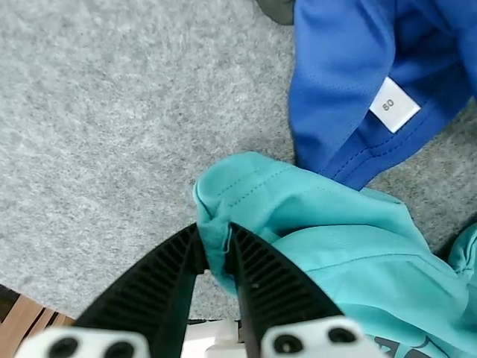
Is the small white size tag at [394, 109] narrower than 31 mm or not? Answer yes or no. Yes
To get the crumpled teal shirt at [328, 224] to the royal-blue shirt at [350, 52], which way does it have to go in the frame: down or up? up
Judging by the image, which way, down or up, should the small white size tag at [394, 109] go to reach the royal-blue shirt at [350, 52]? up
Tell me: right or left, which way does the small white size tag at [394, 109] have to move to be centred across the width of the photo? left
